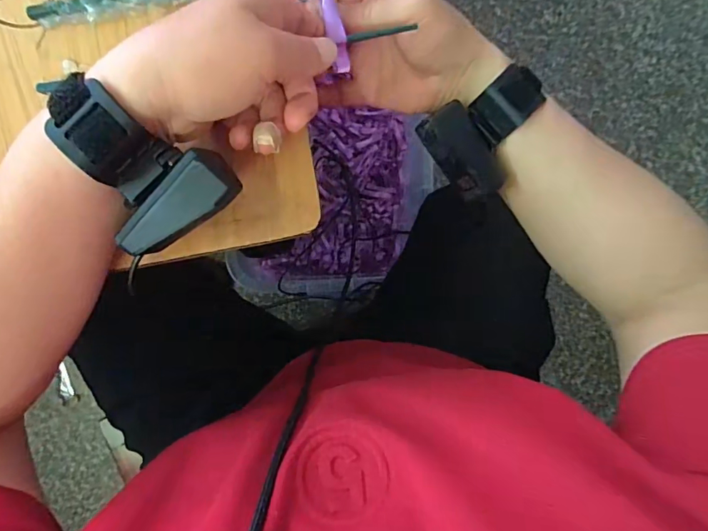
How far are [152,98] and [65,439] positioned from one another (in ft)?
3.44

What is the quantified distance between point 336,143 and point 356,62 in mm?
444

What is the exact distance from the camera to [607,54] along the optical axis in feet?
3.62

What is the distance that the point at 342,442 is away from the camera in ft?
0.82

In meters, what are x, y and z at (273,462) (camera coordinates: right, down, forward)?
(-0.046, 0.110, 0.243)

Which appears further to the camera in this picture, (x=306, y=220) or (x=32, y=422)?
(x=32, y=422)

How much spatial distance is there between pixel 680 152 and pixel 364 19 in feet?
3.58

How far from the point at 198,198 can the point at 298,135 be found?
0.296ft

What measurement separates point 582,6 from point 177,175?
3.916 feet

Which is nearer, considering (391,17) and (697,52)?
(391,17)

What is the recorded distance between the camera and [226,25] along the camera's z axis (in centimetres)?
21.3

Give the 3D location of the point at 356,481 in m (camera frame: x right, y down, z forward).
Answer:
(0.001, 0.115, 0.236)

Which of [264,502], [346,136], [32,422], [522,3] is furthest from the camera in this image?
[522,3]

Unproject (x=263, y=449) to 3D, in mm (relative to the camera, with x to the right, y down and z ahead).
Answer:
(-53, 108, 255)

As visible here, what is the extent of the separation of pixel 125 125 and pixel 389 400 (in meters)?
0.20

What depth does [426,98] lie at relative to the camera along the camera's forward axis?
1.146 ft

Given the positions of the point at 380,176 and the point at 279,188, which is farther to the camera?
the point at 380,176

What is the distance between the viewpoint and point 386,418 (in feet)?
0.84

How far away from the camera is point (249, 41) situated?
217 millimetres

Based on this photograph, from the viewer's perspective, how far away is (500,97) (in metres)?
0.33

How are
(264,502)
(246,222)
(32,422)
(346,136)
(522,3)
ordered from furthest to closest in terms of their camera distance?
(522,3), (32,422), (346,136), (246,222), (264,502)

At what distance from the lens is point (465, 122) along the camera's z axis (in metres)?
0.32

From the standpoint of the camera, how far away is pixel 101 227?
23.6cm
